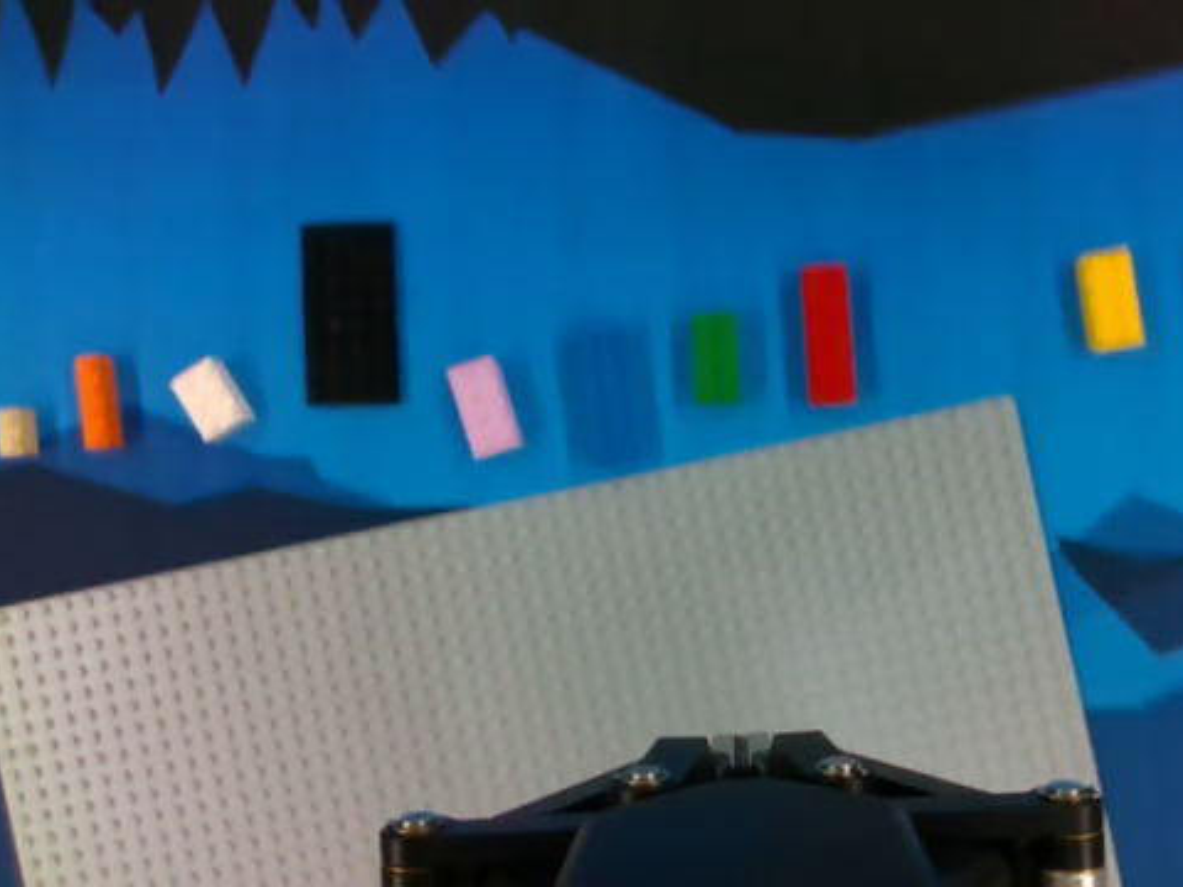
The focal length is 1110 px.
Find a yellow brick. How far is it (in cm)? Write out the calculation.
Location: (1107, 287)
Opposite edges: (1102, 252), (1118, 351)
Apparent span = sqrt((1118 - 1102)**2 + (351 - 252)**2) = 100 px
True span ~ 3.5 cm
Depth = focal length * true span / apparent span = 1110 * 3.5 / 100 = 38.9 cm
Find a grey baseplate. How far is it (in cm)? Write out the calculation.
Location: (260, 700)
Opposite edges: (10, 806), (1052, 588)
Apparent span = sqrt((1052 - 10)**2 + (806 - 588)**2) = 1065 px
True span ~ 38.0 cm
Depth = focal length * true span / apparent span = 1110 * 38.0 / 1065 = 39.6 cm
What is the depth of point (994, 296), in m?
0.392
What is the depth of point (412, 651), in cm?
39.5
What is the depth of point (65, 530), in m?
0.401
